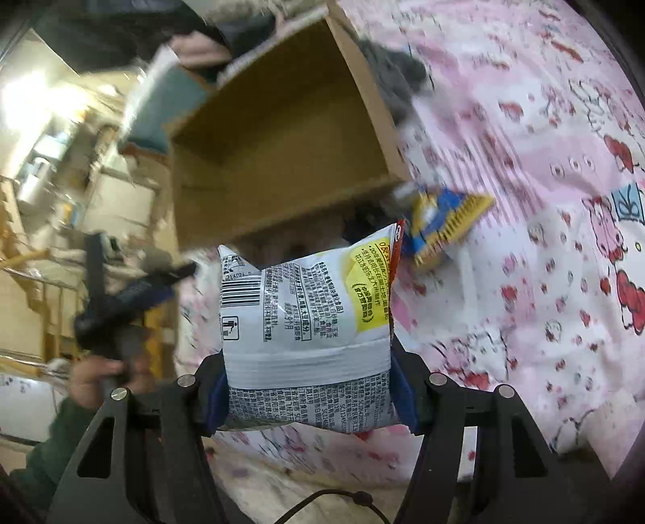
Input: Compare the depth of the yellow label near (368, 260) and the grey cloth near (399, 75). Which is farther?
Output: The grey cloth
Input: need width of the yellow label near (368, 260)
Output: 0.018 meters
Input: What is the depth value of the box near (296, 139)?
Output: 0.294 meters
